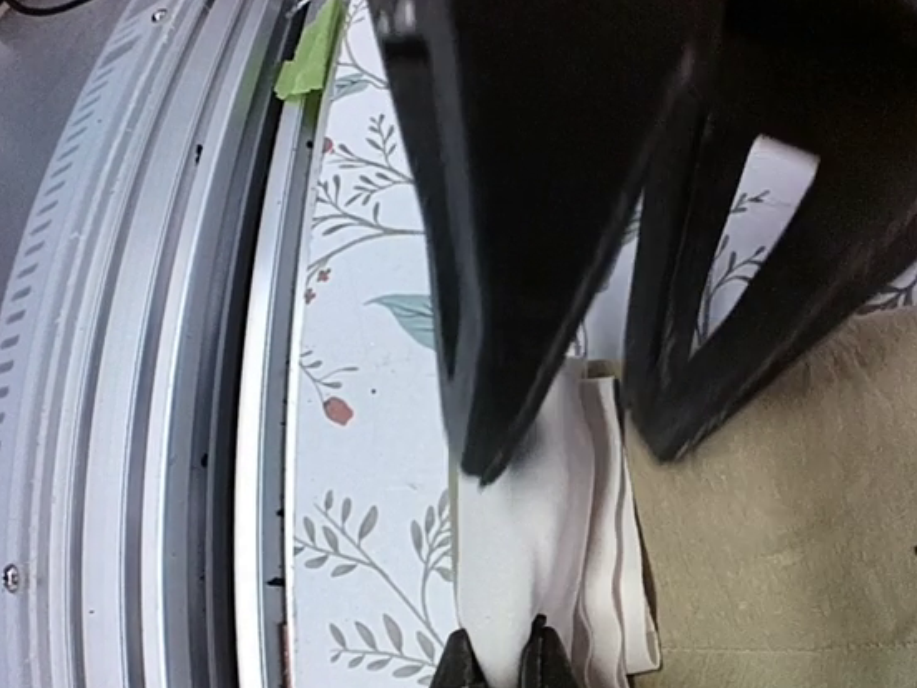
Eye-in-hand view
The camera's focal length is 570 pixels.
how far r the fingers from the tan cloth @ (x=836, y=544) 2.6 inches.
